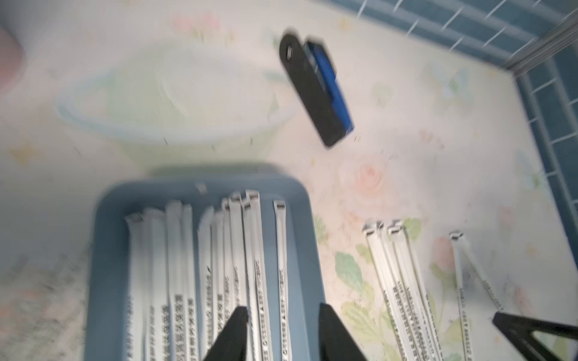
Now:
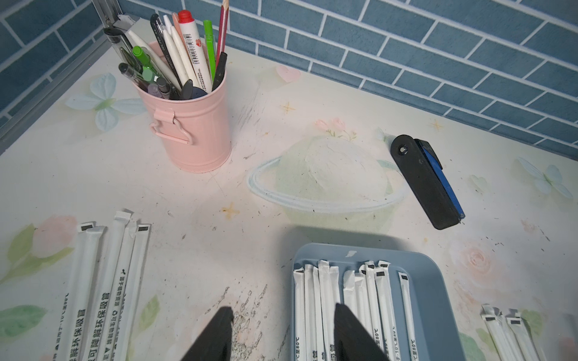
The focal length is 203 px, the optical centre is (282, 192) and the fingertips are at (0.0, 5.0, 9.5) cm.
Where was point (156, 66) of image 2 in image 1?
out of view
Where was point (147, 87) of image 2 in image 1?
out of view
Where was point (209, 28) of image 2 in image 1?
out of view
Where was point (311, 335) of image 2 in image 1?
[151, 289]
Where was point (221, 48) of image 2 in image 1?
out of view
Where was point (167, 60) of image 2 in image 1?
out of view
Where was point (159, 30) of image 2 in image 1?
out of view
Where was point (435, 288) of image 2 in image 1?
[304, 211]
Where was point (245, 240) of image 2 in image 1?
[54, 191]
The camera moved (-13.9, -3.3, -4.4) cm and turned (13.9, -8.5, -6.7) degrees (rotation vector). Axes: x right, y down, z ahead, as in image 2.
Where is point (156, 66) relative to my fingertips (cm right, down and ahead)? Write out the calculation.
In image 1: out of view, so can't triangulate
Estimated depth ≈ 20.0 cm
Right of the camera ≈ -12.4 cm
Down from the camera ≈ -11.7 cm
Offset = (right, down, depth) − fingertips = (-12.4, -11.7, 20.0) − (0.0, 5.0, 9.5) = (-12.4, -16.7, 10.5) cm
Between the fingers? no
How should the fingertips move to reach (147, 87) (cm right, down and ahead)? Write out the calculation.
In image 1: out of view, so can't triangulate
Estimated depth ≈ 19.4 cm
Right of the camera ≈ -12.9 cm
Down from the camera ≈ -9.5 cm
Offset = (right, down, depth) − fingertips = (-12.9, -9.5, 19.4) − (0.0, 5.0, 9.5) = (-12.9, -14.5, 9.9) cm
Between the fingers? no
